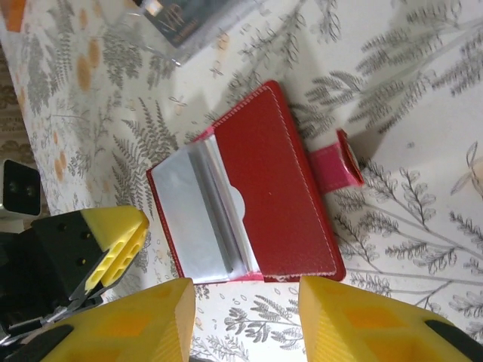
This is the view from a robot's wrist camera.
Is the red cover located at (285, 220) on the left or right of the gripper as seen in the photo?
right

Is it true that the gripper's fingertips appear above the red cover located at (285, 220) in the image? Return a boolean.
false

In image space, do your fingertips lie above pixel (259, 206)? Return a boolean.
false

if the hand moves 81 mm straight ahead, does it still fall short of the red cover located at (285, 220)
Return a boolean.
false

